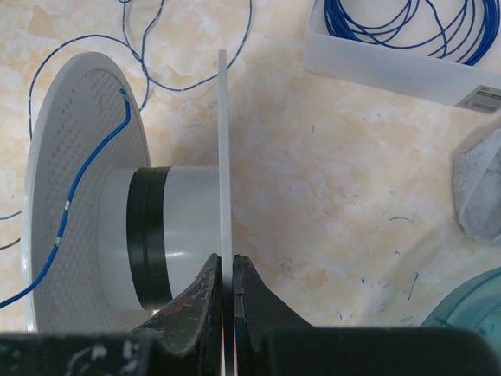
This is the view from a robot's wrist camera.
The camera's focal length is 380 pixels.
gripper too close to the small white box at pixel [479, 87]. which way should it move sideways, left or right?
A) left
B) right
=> A
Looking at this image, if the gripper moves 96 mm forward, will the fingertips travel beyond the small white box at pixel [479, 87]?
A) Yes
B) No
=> B
